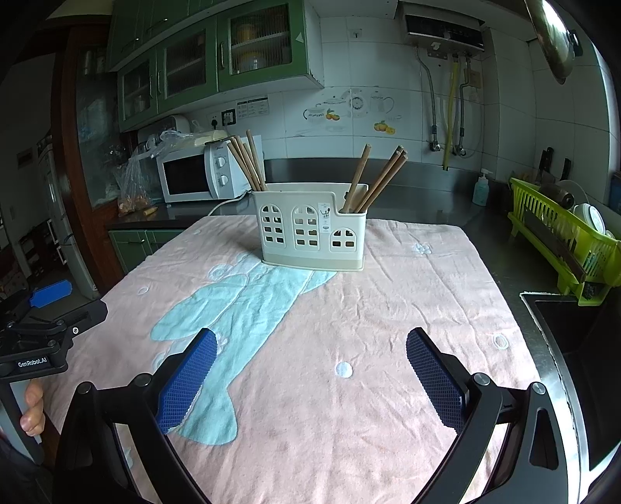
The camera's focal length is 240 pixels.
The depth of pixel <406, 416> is 19.4 centimeters.
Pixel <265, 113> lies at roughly 101.4 centimeters from the camera.
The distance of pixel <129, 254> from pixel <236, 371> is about 115.8 centimeters.
